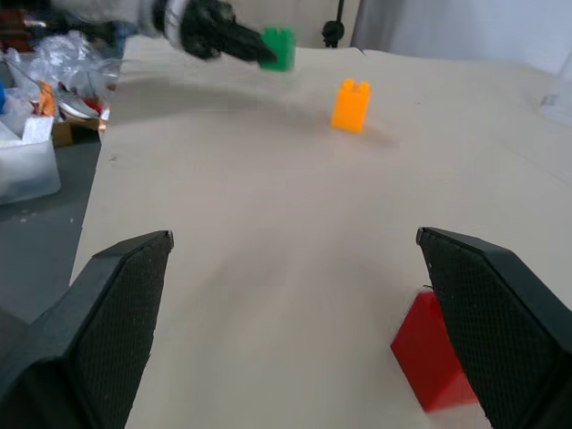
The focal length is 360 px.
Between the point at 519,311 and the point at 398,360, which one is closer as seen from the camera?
the point at 519,311

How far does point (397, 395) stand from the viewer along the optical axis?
15.5 centimetres

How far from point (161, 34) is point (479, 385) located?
1.311ft

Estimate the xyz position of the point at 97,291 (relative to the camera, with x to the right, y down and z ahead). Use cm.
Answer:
(-3.4, 1.4, 6.4)

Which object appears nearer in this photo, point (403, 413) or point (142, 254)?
point (142, 254)

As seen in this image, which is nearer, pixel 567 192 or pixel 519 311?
pixel 519 311

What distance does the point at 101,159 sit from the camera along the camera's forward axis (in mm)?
285

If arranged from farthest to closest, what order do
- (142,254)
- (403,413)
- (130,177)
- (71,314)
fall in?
(130,177), (403,413), (142,254), (71,314)

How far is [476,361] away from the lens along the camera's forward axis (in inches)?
2.96

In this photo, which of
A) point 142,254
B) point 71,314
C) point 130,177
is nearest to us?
point 71,314

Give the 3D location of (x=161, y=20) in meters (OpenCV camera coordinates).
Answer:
(-0.122, -0.191, 0.347)

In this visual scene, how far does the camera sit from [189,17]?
345 mm

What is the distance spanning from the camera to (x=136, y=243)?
0.085 m

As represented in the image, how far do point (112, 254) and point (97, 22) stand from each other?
377 mm

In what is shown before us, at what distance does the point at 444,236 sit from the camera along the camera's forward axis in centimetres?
9.2

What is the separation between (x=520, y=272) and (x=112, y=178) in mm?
268

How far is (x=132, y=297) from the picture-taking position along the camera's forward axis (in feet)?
0.242

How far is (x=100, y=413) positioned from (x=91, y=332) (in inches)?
0.60

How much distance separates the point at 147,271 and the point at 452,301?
0.072 meters

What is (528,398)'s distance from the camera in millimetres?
61

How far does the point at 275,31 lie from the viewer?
15.02 inches

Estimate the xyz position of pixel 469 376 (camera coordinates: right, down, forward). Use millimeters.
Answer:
(40, 35, 78)

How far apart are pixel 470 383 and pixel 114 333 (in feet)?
0.243
